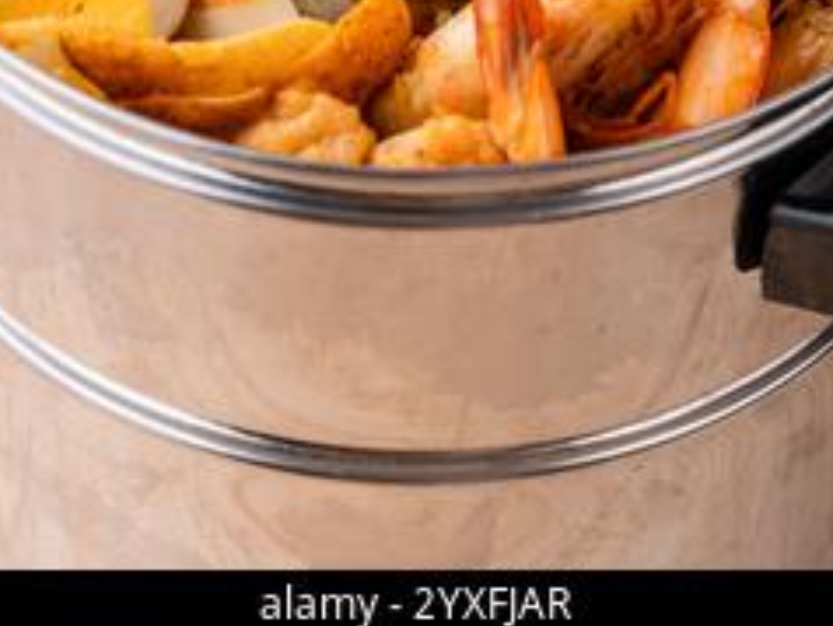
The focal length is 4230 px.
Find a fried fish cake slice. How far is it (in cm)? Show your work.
Position in the image: (194, 61)
Edge pixels: (75, 64), (330, 40)
Span in the image = √((330 − 75)² + (64 − 40)²) = 256 px
Actual span ≈ 4.4 cm
Distance = focal length × actual span ÷ span in the image = 4230 × 4.4 ÷ 256 = 72.7 cm
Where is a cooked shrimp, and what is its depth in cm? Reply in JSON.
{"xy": [733, 1], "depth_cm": 73.1}
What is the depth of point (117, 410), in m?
0.74
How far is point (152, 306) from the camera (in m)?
0.72
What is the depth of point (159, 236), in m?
0.71
